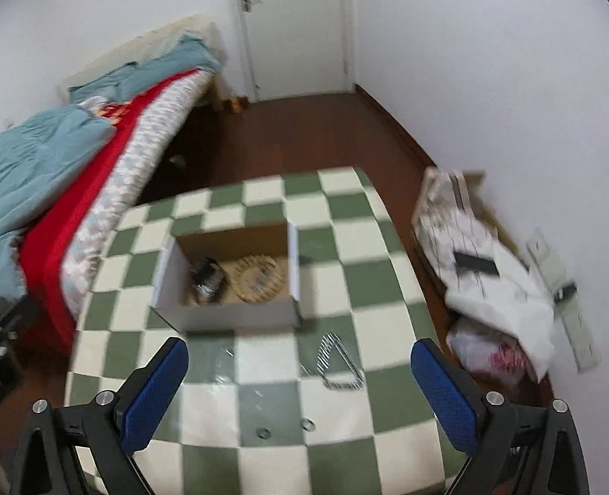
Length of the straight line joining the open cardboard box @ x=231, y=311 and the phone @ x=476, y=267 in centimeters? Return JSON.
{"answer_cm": 66.7}
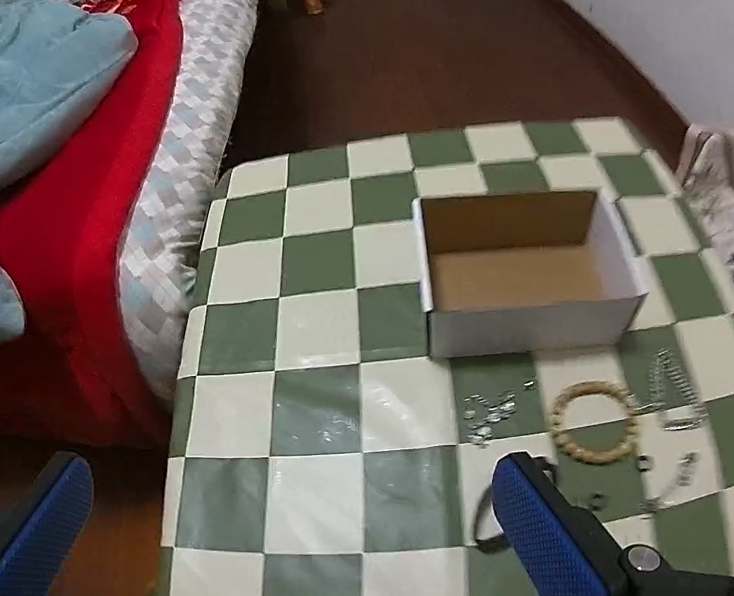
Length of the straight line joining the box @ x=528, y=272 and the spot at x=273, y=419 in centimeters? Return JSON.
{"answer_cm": 27.1}
